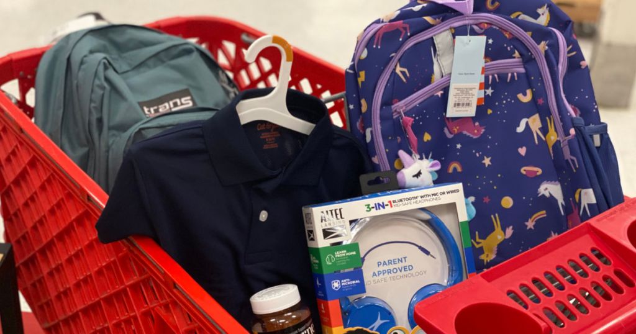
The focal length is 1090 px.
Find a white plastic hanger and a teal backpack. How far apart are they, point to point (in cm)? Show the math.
White plastic hanger: at (276, 96), depth ≈ 134.3 cm
Teal backpack: at (122, 92), depth ≈ 155.8 cm
Gap across the image ≈ 23.1 cm
Depth gap = 155.8 - 134.3 = 21.5 cm
Straight-line distance = √(gap across the image² + depth gap²) = √(23.1² + 21.5²) = 31.6 cm
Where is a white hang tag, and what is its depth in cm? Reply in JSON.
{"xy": [466, 76], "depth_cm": 141.1}
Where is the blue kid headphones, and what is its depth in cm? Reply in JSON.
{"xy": [378, 306], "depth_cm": 130.6}
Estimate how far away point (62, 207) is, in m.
1.380
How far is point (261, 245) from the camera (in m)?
1.340
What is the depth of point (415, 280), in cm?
134.7
